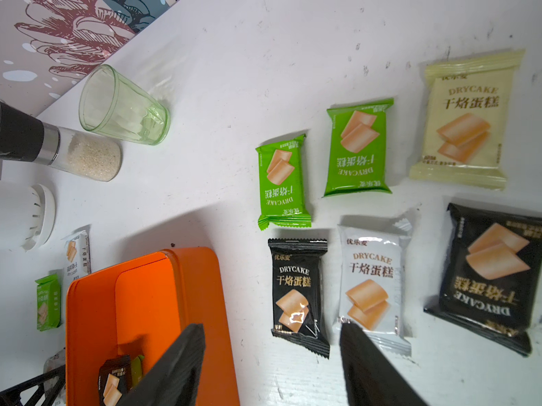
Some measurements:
Of the black cookie packet at (496, 251) and the orange tray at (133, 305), which do my fingertips lie closer to?
Answer:
The black cookie packet
How much left-right adjustment before the fingers are lined up with the pale yellow packet at (468, 84) (cm)? Don't use digits.
Answer:
Fourteen centimetres right
Q: lateral offset of the green cookie packet at (356, 163) from the end effector's fingertips. I need it in cm. Don't use digits.
Answer:
Seven centimetres right
